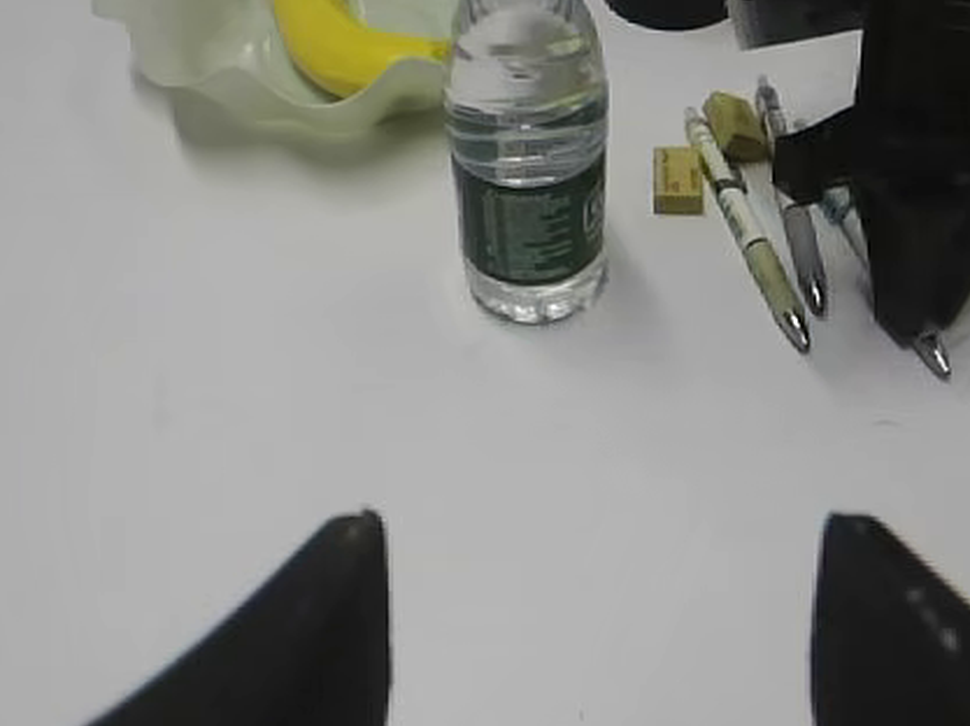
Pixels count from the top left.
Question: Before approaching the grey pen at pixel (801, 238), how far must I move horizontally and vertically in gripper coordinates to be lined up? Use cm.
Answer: It's 8.9 cm to the right and 7.5 cm down.

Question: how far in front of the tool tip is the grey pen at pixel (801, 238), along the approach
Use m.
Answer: About 0.351 m.

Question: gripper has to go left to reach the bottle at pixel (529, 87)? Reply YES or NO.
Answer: YES

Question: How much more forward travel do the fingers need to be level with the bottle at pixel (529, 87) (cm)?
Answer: It's 27.0 cm.

